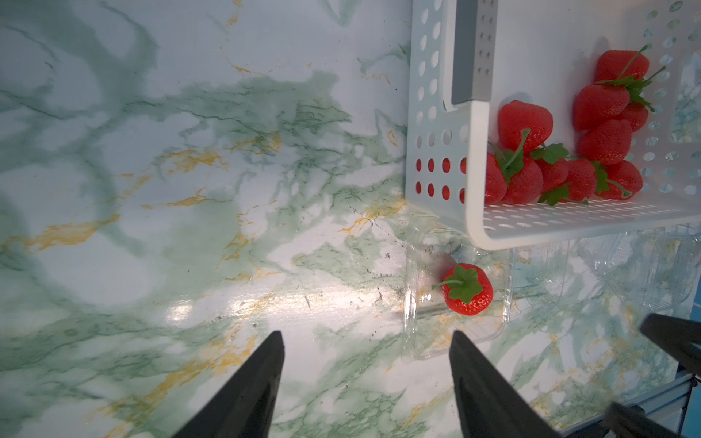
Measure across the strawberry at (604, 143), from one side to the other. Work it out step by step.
Physical span: about 3.9 cm
Edge pixels: (604, 122), (604, 164)
Span in the image = 164 - 122 = 42 px
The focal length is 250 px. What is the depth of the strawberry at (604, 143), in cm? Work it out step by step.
Distance from the camera = focal length * physical span / span in the image = 250 * 3.9 / 42 = 23.2 cm
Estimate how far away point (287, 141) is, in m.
0.159
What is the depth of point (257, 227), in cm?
16.0
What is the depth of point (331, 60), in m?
0.162
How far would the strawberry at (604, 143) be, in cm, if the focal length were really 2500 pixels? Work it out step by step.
Distance from the camera = focal length * physical span / span in the image = 2500 * 3.9 / 42 = 232.1 cm
